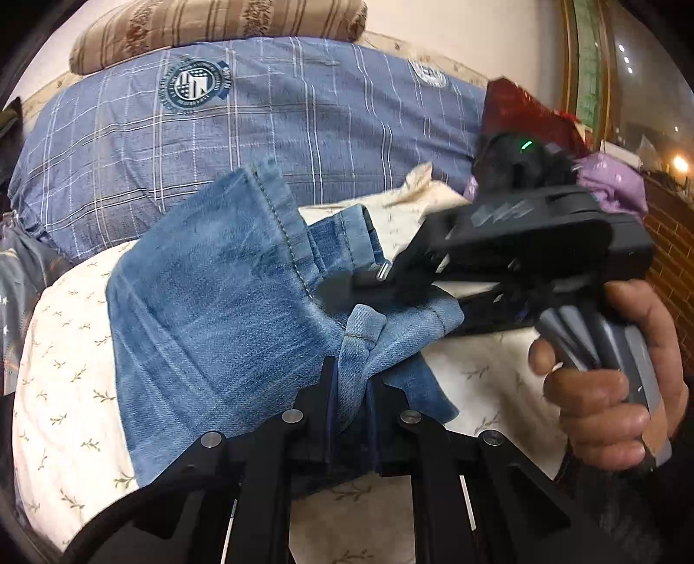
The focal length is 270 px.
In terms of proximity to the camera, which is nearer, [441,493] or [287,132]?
[441,493]

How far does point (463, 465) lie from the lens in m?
0.062

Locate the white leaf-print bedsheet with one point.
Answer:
(65, 390)

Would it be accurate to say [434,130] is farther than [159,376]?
Yes

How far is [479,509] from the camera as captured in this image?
0.161 feet

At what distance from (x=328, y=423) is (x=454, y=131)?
80.2 cm

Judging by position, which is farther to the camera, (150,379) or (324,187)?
(324,187)

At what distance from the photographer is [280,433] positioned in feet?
0.231

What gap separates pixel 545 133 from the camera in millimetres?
468

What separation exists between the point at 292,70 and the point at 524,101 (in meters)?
0.561

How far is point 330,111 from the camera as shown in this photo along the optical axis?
0.475m

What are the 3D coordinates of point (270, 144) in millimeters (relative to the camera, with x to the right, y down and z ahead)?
(-160, -309, 471)

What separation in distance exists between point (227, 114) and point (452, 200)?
0.519 meters

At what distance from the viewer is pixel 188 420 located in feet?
0.339

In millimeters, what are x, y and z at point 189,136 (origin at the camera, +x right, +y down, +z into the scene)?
(-321, -320, 400)

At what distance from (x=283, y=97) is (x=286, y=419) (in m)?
0.589

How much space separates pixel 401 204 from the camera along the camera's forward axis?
1.727 ft

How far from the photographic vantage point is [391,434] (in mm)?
74
